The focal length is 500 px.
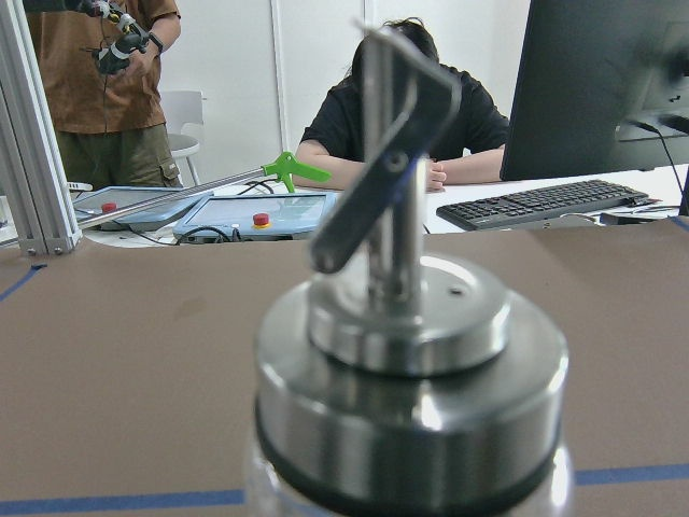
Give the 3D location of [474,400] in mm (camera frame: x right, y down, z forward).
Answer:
(33, 37, 129)

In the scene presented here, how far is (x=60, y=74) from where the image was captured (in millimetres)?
1477

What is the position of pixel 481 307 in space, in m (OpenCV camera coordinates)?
(0.039, 0.015, 0.143)

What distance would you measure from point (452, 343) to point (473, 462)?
0.030 m

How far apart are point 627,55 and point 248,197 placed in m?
0.745

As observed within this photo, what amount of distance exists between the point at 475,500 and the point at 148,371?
1.086 ft

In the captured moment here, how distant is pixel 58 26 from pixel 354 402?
5.623 feet

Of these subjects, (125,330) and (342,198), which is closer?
(342,198)

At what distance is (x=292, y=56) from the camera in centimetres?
233.7

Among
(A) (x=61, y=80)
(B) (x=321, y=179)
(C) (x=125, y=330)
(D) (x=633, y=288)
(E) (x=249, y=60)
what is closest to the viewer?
(C) (x=125, y=330)

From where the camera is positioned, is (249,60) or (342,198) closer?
(342,198)

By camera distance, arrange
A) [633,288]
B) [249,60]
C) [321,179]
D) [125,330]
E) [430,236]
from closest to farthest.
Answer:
[125,330]
[633,288]
[430,236]
[321,179]
[249,60]

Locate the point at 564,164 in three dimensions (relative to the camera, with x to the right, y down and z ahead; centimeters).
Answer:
(33.2, -14.0, 75.5)

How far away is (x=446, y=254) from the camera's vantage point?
1.919ft

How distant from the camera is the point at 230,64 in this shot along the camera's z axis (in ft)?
7.632

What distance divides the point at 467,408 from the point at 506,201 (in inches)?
38.49

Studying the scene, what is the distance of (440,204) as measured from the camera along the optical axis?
3.596ft

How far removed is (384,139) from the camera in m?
0.135

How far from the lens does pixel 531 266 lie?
21.78 inches

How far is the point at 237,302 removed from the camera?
500mm

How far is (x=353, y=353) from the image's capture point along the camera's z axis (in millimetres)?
136

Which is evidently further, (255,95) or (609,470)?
(255,95)

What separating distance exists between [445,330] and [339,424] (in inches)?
1.45
